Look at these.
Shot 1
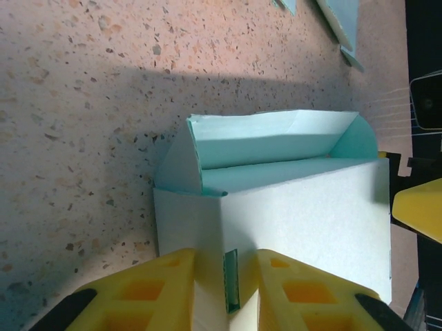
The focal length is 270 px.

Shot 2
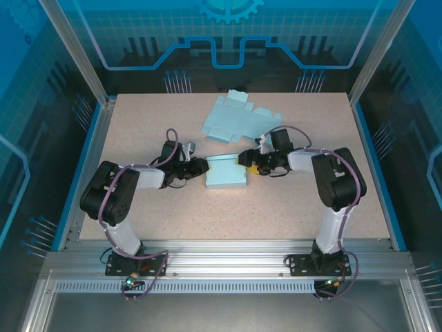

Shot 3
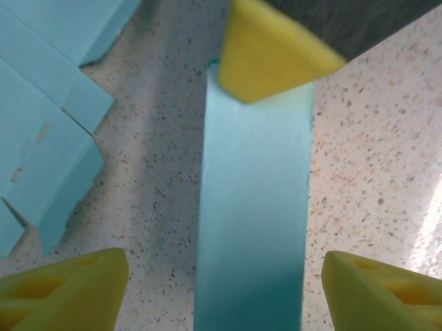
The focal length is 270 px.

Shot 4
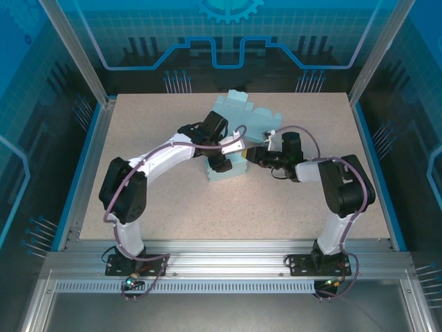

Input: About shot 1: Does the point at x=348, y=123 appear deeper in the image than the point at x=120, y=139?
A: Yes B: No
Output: A
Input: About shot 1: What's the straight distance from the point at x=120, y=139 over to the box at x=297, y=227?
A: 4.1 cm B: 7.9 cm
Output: B
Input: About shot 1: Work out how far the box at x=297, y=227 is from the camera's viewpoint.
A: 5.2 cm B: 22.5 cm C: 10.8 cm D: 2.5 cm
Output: C
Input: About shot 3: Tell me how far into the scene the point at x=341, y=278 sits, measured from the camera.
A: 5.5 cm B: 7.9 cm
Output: B
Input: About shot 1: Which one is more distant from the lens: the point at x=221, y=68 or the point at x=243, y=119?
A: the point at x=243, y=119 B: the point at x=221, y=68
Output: B
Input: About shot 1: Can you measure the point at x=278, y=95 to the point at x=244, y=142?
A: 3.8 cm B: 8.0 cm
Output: B
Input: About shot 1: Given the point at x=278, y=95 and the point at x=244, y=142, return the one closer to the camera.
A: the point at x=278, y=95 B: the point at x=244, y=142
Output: B
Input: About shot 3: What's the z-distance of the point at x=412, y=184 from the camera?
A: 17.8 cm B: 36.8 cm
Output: A
